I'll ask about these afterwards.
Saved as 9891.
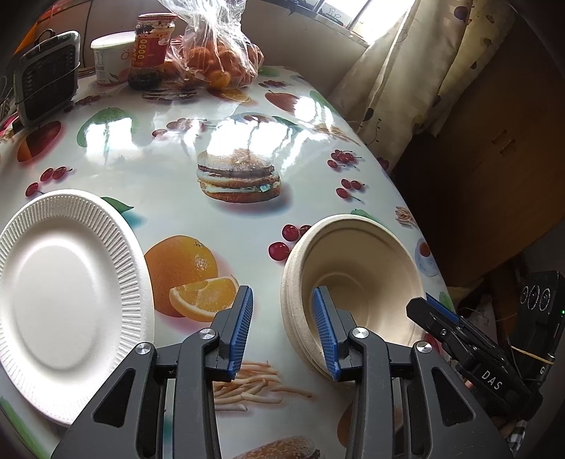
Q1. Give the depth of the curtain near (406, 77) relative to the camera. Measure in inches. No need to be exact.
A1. About 15 inches

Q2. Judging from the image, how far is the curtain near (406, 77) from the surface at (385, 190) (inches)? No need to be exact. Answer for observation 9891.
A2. About 14 inches

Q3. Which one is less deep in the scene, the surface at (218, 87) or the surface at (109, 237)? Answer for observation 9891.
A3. The surface at (109, 237)

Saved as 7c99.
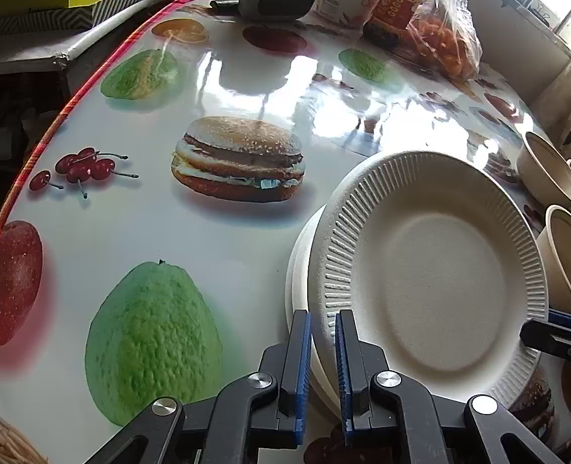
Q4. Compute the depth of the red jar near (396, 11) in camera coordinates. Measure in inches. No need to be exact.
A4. About 14 inches

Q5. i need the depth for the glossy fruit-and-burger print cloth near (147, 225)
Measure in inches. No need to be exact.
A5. About 7 inches

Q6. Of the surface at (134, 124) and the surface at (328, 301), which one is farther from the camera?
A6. The surface at (134, 124)

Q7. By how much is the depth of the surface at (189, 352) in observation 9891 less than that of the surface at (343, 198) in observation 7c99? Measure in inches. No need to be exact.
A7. 3 inches

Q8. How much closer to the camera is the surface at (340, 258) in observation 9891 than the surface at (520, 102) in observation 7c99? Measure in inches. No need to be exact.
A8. 12 inches

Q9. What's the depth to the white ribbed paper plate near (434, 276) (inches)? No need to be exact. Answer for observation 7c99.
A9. About 6 inches

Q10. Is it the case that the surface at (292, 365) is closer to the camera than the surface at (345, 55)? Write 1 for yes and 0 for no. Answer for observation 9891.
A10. 1

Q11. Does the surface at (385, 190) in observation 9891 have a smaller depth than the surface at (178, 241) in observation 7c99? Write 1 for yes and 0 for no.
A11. 0

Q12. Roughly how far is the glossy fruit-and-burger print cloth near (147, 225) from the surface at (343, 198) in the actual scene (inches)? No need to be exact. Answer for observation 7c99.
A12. About 4 inches

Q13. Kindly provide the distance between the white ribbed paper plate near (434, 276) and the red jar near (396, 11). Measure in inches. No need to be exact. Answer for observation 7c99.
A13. About 17 inches

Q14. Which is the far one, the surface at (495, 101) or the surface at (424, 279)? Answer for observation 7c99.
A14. The surface at (495, 101)

